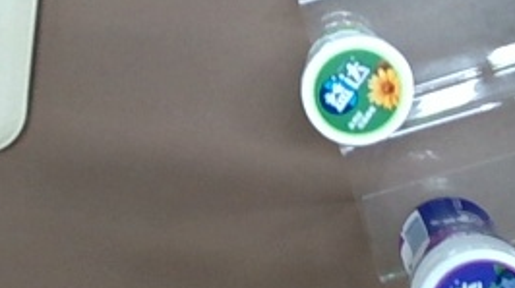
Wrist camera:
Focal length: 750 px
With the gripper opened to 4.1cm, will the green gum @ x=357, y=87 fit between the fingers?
No.
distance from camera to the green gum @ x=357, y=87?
About 36.4cm.
